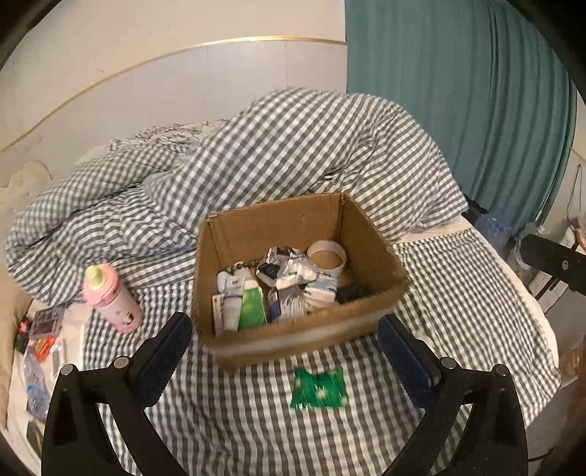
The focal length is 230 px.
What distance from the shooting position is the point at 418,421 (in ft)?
0.752

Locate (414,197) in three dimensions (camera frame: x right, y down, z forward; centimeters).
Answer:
(28.3, -11.6, 43.4)

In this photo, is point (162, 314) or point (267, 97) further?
point (162, 314)

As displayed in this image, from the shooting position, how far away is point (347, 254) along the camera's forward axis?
0.441 m

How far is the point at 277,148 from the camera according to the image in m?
0.351

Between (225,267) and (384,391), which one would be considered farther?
(225,267)

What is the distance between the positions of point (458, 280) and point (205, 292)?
1.701 ft

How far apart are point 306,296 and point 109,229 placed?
1.324 feet

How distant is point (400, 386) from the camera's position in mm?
280

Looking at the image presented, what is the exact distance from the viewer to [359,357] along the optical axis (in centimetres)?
32.1

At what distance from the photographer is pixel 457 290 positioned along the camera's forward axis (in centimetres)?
38.7

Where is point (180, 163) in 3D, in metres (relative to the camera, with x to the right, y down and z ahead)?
(-0.186, -0.151, 0.342)

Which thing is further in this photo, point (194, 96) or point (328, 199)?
point (194, 96)

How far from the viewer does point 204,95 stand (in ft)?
2.899

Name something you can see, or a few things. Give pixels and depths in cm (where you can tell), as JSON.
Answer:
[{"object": "pink bottle", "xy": [112, 298], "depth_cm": 29.7}, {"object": "green packet", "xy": [319, 388], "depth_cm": 28.3}, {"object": "bunched checked duvet", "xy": [293, 147], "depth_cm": 35.7}, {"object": "cardboard box", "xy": [374, 234], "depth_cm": 32.1}, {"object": "tape roll", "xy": [327, 255], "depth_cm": 46.2}, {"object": "teal curtain", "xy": [458, 92]}]

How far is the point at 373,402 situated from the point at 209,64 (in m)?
1.345

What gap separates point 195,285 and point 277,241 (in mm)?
208

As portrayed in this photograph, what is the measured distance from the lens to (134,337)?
13.78 inches
